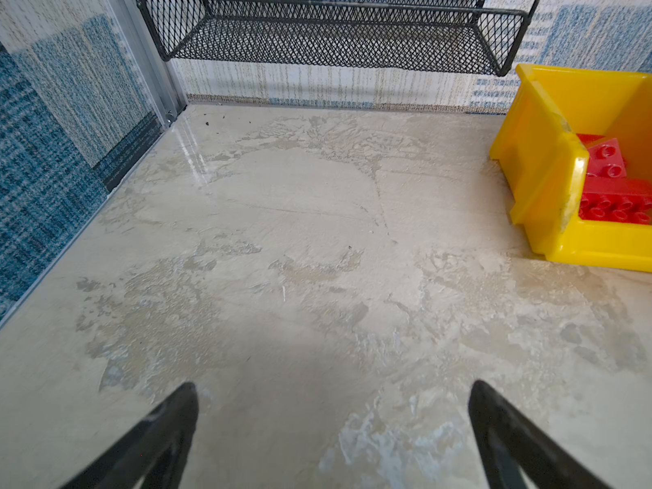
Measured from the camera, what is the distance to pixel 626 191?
0.682 feet

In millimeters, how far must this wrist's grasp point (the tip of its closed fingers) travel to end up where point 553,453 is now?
61

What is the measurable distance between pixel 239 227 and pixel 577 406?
25.6 cm

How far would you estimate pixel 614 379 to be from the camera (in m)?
0.163

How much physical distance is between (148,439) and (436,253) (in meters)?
0.205

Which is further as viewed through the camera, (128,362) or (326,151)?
(326,151)

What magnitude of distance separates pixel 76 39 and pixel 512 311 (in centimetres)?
47.4

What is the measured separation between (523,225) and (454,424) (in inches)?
6.41

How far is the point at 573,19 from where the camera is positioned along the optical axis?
31.0cm

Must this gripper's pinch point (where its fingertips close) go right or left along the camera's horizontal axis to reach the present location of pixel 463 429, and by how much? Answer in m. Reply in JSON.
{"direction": "right", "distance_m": 0.074}

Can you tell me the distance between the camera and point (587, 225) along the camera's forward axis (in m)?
0.177

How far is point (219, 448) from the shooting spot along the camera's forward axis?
14.9 centimetres

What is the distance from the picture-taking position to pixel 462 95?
1.235ft

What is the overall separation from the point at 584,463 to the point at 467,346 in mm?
69

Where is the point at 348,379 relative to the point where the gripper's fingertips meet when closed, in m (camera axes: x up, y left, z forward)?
(-0.028, -0.012, 0.071)

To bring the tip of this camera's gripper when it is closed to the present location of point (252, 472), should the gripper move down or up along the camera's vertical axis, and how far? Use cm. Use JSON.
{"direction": "down", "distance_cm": 5.9}

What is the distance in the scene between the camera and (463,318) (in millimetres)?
187

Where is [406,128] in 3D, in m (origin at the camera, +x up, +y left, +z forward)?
(0.135, -0.099, 0.334)

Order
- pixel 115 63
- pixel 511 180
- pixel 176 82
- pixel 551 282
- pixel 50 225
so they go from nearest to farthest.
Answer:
pixel 551 282, pixel 511 180, pixel 50 225, pixel 115 63, pixel 176 82

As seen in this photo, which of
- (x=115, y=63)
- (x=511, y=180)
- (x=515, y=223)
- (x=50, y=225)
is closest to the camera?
(x=515, y=223)

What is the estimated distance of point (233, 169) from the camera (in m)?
0.291

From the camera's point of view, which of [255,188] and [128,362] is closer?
[128,362]

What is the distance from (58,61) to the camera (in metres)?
0.273

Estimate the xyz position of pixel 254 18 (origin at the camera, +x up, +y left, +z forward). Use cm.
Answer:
(26.0, 8.7, 32.9)

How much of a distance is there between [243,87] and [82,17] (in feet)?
0.578

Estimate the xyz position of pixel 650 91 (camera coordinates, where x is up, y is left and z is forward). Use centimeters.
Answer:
(12.3, -27.9, 22.5)

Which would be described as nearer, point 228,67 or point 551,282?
point 551,282
